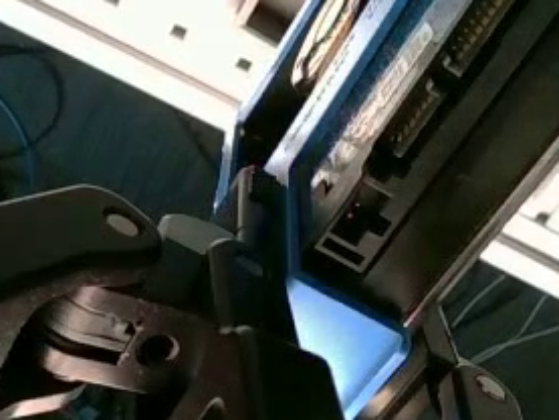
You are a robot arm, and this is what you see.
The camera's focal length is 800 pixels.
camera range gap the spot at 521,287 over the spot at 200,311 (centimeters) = 135.0
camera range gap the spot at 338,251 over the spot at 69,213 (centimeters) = 2.8
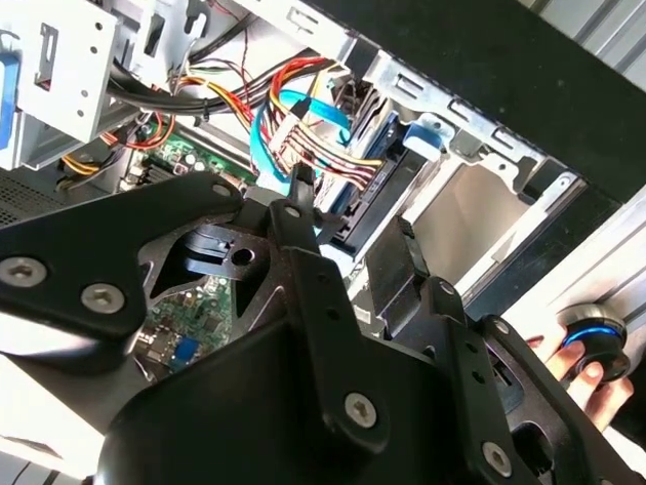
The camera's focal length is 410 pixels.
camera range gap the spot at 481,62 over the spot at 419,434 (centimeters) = 7.4
